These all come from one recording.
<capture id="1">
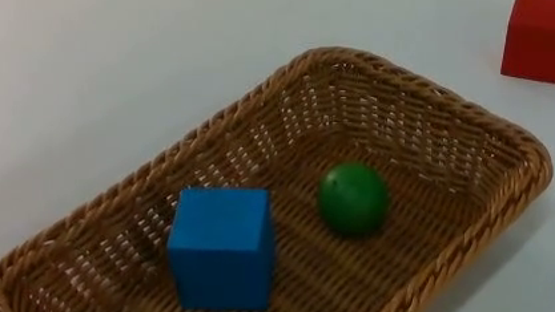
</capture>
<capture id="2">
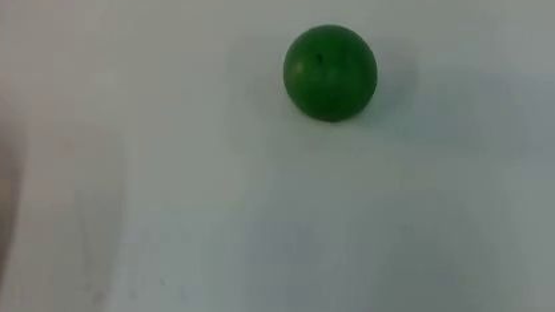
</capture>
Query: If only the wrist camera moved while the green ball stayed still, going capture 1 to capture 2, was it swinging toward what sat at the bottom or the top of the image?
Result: the bottom
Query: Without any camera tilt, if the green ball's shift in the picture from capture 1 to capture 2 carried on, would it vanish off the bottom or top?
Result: top
